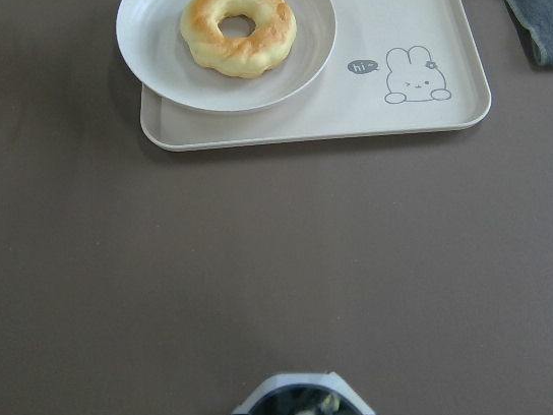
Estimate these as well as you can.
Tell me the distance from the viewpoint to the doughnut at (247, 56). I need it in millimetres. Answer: Roughly 410 mm from the viewpoint.
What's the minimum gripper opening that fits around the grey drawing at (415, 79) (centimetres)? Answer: Something like 4.9 cm.
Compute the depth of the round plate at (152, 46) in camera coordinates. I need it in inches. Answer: It's about 17.4 in away.
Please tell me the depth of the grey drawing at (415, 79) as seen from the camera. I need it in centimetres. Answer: Depth: 43.3 cm.
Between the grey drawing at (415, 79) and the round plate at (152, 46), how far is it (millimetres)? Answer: I get 245 mm.
